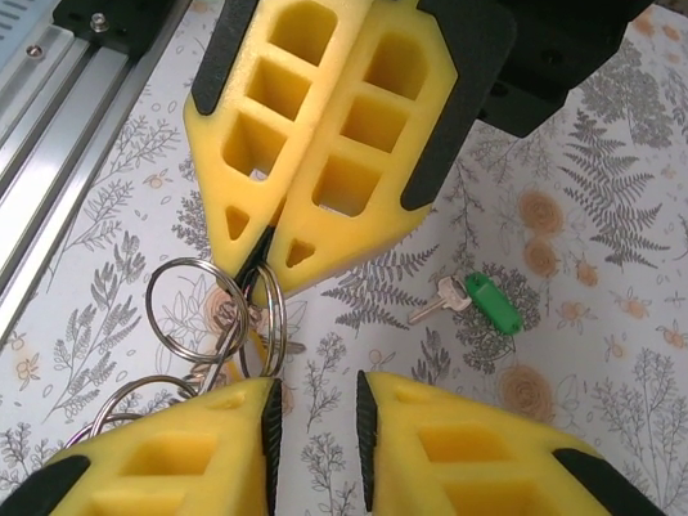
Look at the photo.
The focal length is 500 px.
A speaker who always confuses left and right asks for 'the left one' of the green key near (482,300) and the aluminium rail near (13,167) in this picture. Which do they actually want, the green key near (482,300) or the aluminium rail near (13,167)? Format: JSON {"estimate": "the green key"}
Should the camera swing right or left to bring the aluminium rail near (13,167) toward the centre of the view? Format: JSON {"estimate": "left"}
